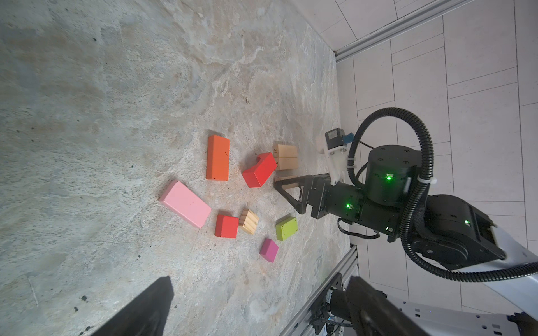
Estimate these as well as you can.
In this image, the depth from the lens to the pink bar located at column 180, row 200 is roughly 23 cm.
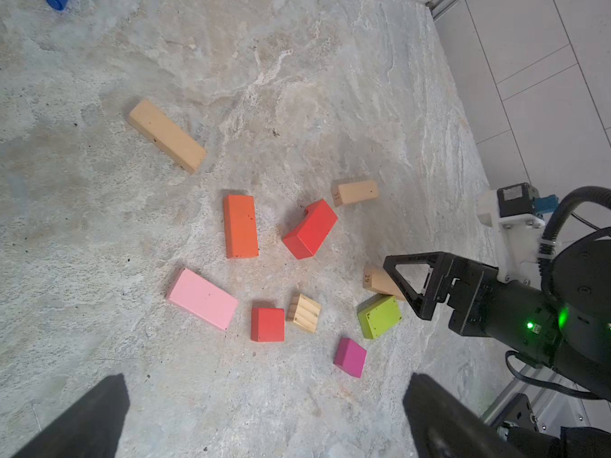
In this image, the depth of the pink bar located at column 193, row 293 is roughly 27 cm.
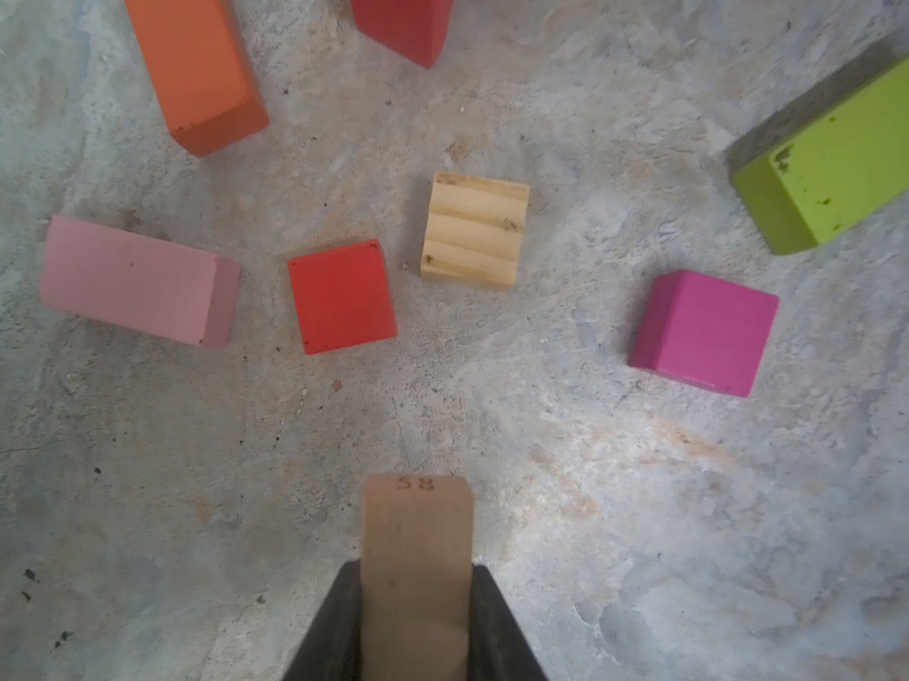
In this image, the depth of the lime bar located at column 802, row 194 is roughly 11 cm.
